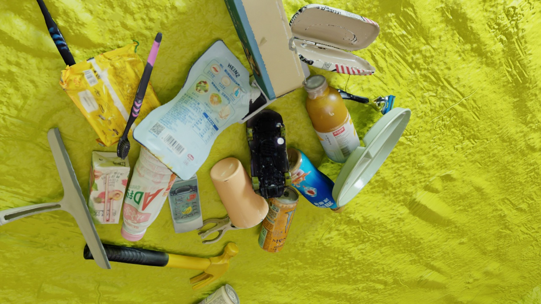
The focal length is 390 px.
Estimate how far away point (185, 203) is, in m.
0.702
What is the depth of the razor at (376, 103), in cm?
72.6
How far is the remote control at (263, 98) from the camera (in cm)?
62.9
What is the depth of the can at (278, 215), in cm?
80.7
